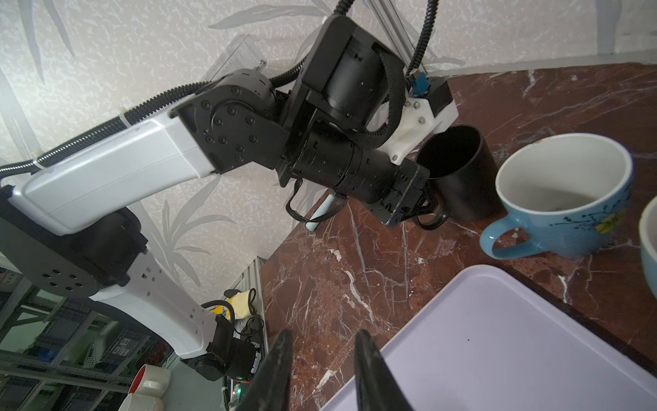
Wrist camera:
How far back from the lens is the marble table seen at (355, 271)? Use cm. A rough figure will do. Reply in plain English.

Along the camera's viewing axis, the marble table seen at (355, 271) is 44 cm out.

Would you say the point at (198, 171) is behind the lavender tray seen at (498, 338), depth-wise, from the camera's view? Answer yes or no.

No.

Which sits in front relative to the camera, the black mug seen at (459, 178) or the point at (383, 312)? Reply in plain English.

Comparing how far the black mug seen at (459, 178) and the point at (383, 312) are from the camera, the nearer is the black mug seen at (459, 178).

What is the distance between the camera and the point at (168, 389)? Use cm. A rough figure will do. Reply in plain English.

From the lens, the point at (168, 389) is about 72 cm away.

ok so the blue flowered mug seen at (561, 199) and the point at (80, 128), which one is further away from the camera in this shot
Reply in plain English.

Between the blue flowered mug seen at (561, 199) and the point at (80, 128), the more distant from the lens is the point at (80, 128).

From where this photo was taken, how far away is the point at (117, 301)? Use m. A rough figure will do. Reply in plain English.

The depth of the point at (117, 301) is 0.29 m.

